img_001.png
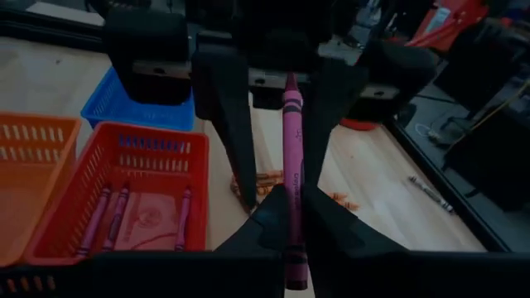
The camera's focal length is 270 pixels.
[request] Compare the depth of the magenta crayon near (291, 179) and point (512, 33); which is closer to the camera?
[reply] The magenta crayon near (291, 179).
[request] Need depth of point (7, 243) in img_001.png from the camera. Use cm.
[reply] Approx. 21.9cm.
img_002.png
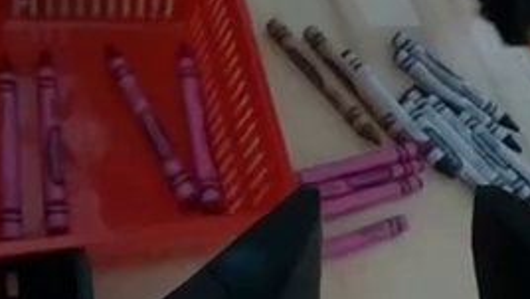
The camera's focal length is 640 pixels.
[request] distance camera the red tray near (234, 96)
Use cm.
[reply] Approx. 28.0cm.
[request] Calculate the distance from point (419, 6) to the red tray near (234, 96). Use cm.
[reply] Approx. 18.0cm.
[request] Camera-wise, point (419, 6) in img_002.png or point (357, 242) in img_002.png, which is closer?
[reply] Point (357, 242) in img_002.png.
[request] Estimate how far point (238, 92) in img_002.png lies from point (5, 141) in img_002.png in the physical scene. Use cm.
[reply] Approx. 9.5cm.
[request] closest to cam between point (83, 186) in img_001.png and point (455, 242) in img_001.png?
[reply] Point (83, 186) in img_001.png.
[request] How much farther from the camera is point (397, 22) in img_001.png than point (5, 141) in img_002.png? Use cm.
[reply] 364.5cm.
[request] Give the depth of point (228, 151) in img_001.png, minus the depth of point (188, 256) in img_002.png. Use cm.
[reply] -13.2cm.
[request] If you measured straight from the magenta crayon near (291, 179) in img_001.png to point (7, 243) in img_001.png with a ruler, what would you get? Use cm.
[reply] Approx. 25.9cm.
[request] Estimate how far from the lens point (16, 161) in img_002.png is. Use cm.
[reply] Approx. 27.1cm.
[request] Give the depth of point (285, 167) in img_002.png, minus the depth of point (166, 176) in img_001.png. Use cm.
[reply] -6.9cm.
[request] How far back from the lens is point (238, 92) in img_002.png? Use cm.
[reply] Approx. 27.5cm.
